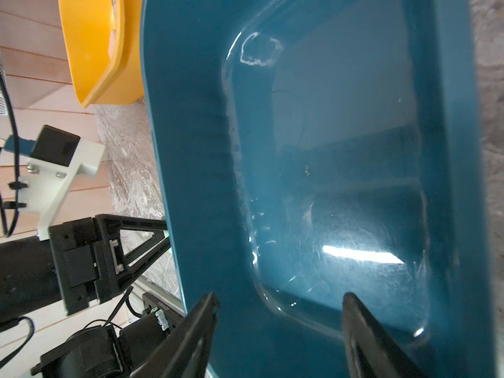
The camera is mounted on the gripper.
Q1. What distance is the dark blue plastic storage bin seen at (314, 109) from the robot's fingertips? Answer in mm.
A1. Approx. 109mm.

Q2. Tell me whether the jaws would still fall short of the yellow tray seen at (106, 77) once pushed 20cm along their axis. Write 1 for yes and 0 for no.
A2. 0

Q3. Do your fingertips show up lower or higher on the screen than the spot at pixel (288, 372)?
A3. Higher.

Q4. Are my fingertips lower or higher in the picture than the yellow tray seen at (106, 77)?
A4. Lower.

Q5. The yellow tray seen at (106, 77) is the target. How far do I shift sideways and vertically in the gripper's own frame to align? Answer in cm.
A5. Left: 17.0cm, up: 8.4cm.

